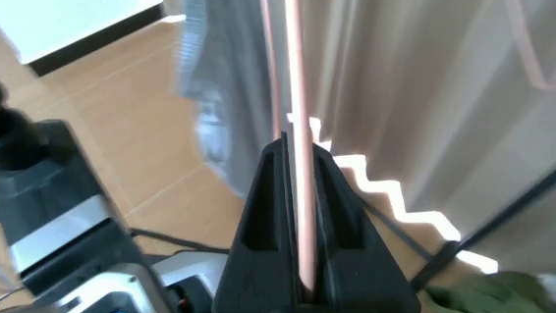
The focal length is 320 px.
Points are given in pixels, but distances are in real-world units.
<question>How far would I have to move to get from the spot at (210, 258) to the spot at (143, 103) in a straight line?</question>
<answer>97.1 cm</answer>
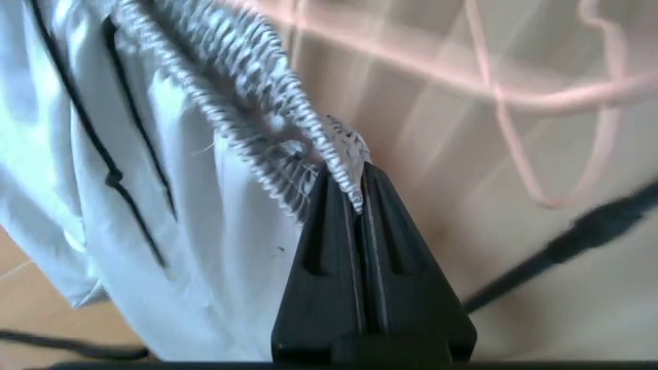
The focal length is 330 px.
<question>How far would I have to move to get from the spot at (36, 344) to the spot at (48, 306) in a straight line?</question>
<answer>9.1 cm</answer>
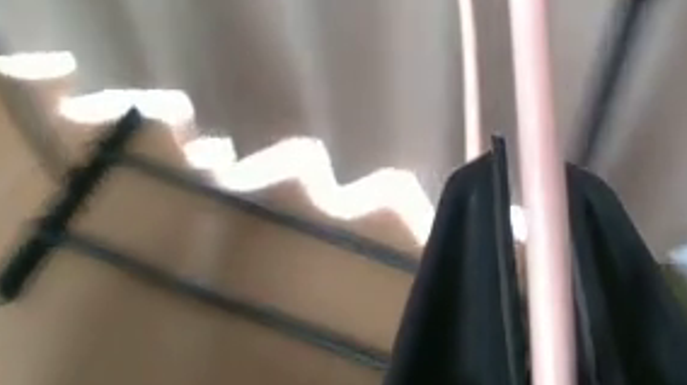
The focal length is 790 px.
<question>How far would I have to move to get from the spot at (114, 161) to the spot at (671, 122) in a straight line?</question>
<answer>83.7 cm</answer>
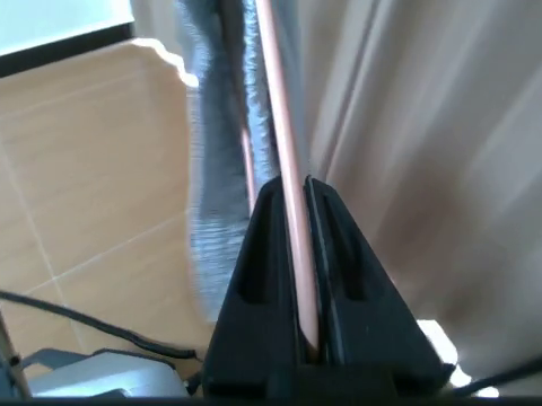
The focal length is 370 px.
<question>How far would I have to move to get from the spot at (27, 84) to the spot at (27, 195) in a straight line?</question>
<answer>61.3 cm</answer>
